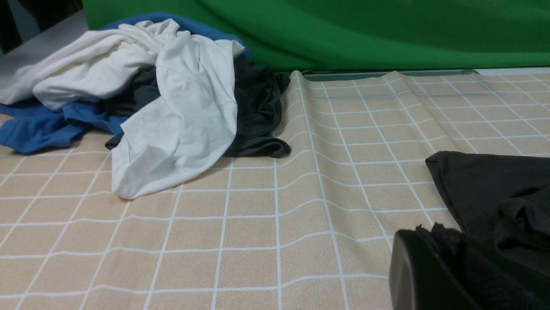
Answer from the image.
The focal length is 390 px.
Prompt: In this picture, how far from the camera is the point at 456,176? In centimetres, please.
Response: 37.7 centimetres

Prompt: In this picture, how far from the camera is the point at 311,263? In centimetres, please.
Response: 30.2 centimetres

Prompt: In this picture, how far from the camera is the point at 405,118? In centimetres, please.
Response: 50.4 centimetres

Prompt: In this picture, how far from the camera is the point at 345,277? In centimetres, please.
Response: 28.9 centimetres

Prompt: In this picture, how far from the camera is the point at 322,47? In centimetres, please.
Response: 62.8 centimetres

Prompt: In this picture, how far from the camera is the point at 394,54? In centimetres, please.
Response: 63.4 centimetres

